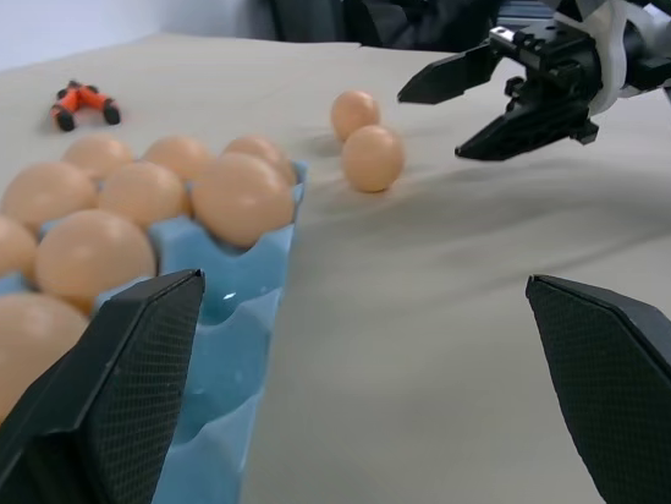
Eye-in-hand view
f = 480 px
(1) Does pixel (x=611, y=59) fall at a range of less than 14 centimetres from the camera?
Solution: no
(2) Pixel (x=634, y=250) or pixel (x=154, y=362): which one is nearer the camera?
Solution: pixel (x=154, y=362)
(3) how far away is pixel (x=576, y=23) from the camera in this shot
Measure in centimeters. Number only.
Solution: 28.0
(4) What depth would a depth sensor at the camera report for pixel (x=121, y=384)? Measure in centimeters. Number only.
Solution: 6.4
(5) Along the viewing direction, how far away is pixel (x=175, y=339)? Measure in centimeters. Number only.
Solution: 8.6
